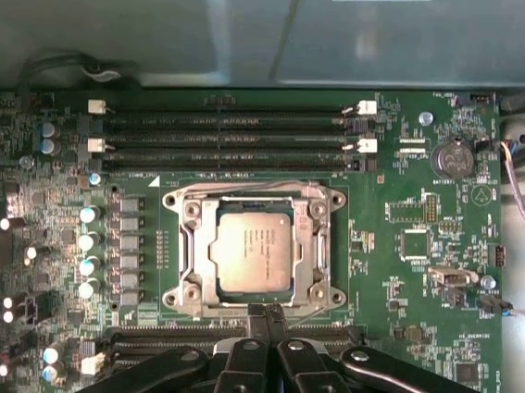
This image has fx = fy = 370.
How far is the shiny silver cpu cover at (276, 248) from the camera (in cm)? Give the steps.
Actual span ≈ 8.3 cm
Edge pixels: (179, 250), (330, 248)
Span in pixels = √((330 - 179)² + (250 - 248)²) = 151 px
Depth = focal length · actual span / span in pixels = 370 · 8.3 / 151 = 20.3 cm
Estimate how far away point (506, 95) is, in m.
0.209
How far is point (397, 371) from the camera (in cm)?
9.7
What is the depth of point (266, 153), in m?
0.206
